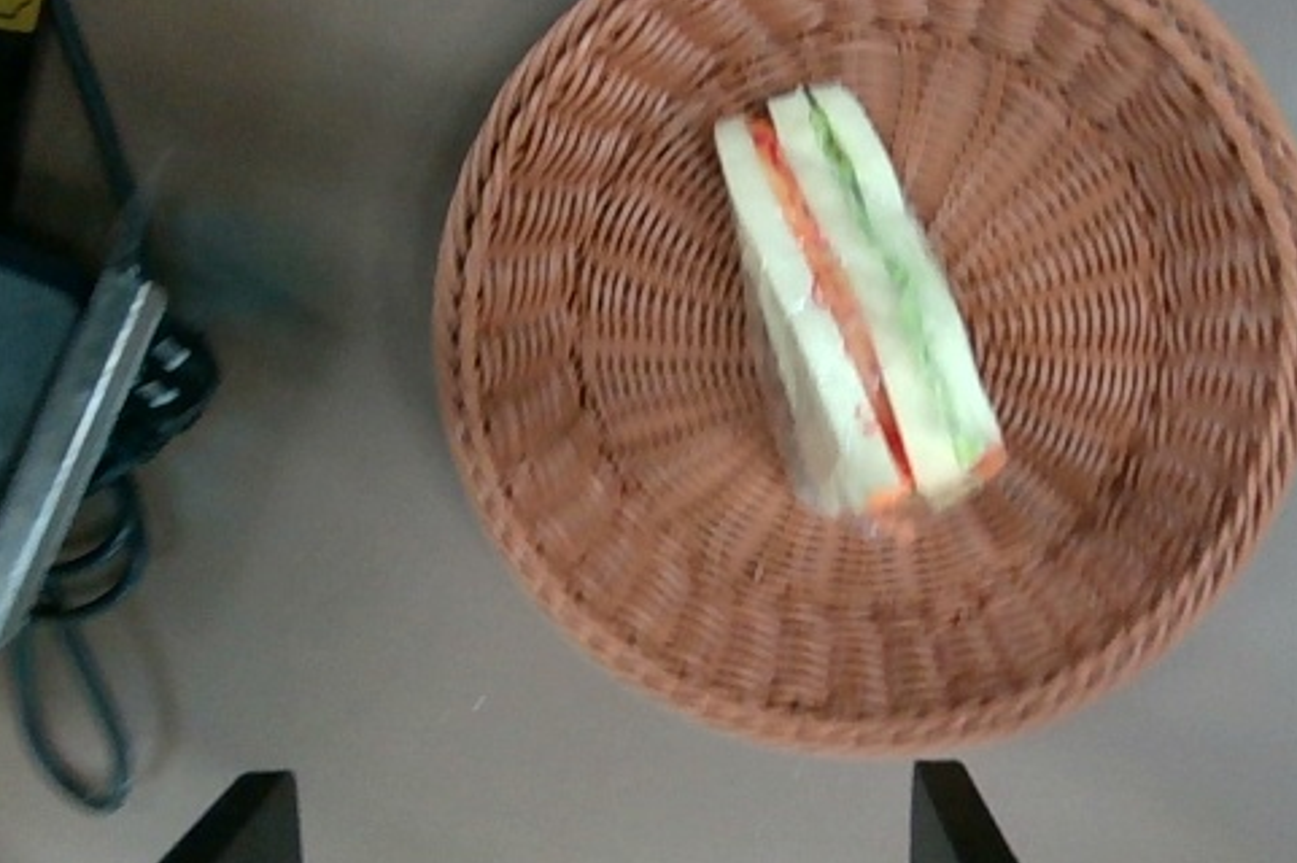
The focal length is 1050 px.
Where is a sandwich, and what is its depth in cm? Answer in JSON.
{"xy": [893, 416], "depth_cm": 28.4}
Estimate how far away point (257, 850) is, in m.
0.13
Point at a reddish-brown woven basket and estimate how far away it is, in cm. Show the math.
Location: (1096, 155)
Edge pixels: (482, 516), (1278, 118)
Size in pixels = √((1278 − 482)² + (516 − 118)²) = 890 px
Actual size ≈ 29.0 cm
Distance = focal length × actual size ÷ size in pixels = 1050 × 29.0 ÷ 890 = 34.2 cm
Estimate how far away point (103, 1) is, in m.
0.38
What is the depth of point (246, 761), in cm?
46.1
